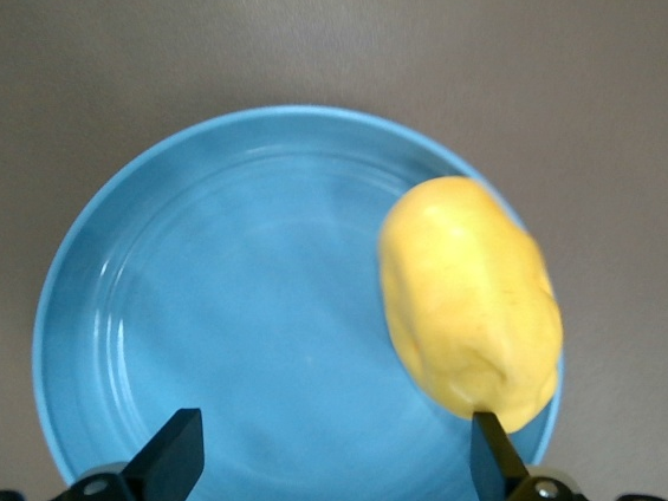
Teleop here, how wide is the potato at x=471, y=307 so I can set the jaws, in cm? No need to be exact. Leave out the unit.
6

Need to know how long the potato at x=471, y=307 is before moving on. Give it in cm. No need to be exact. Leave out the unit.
9

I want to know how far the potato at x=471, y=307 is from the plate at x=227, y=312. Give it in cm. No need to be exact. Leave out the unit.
10

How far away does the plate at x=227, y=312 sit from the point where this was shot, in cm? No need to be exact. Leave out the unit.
19

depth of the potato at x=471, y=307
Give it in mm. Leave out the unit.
140

